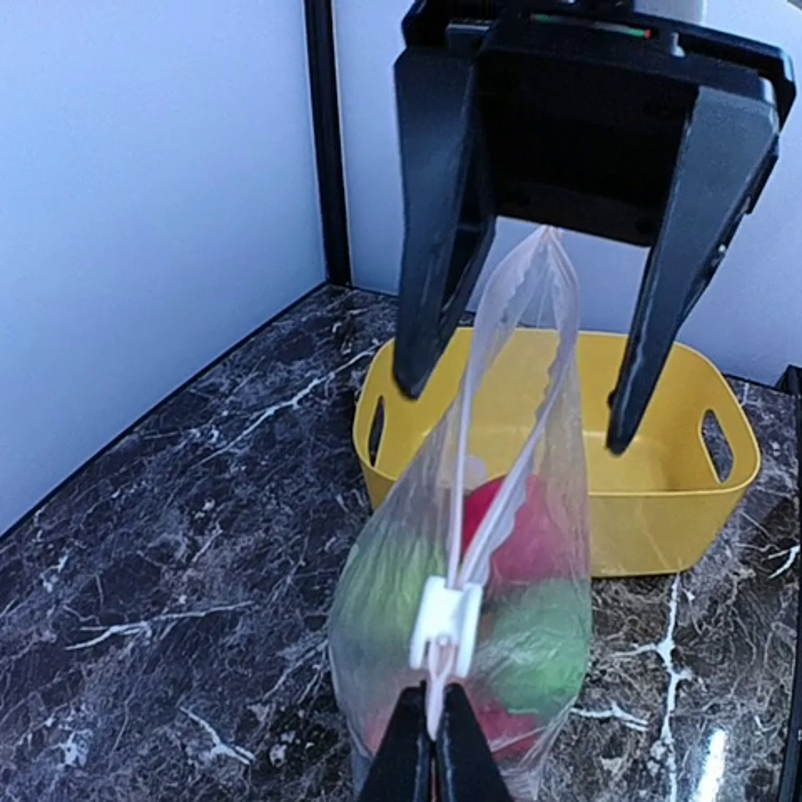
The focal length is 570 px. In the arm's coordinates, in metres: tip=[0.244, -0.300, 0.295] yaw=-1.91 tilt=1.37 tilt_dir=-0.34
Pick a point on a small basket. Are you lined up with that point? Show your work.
Small basket: pixel (662, 502)
Where the gripper would land if it went straight down: (434, 707)
Gap right in the picture ≈ 0.154 m
Gap up in the picture ≈ 0.209 m
Picture right, in the arm's axes = (cos(yaw), sin(yaw)) = (cos(-1.91), sin(-1.91)) = (-0.333, -0.943)
Picture up, in the arm's axes = (-sin(yaw), cos(yaw)) = (0.943, -0.333)
Move = gap right × picture right + gap up × picture up = 0.154 × (-0.333, -0.943) + 0.209 × (0.943, -0.333) = (0.146, -0.215) m
Goal = tip + move = (0.244, -0.300) + (0.146, -0.215) = (0.390, -0.515) m
Length of the move = √(0.146² + (-0.215)²) = 0.260 m
Lined up (within 0.02 m)? 0.260 ≥ 0.02, so no
